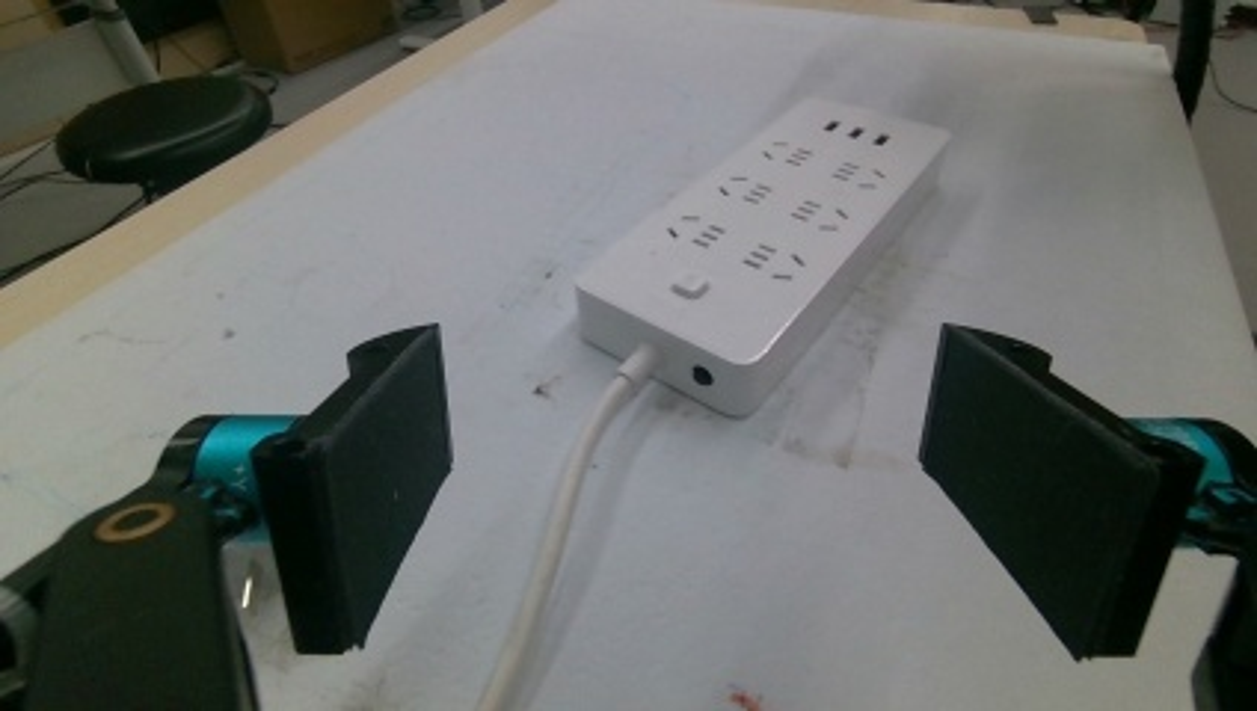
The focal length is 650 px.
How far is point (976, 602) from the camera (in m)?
0.193
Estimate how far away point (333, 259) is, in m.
0.334
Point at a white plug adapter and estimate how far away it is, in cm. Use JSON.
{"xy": [721, 285], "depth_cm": 25.8}
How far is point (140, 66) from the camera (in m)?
1.595
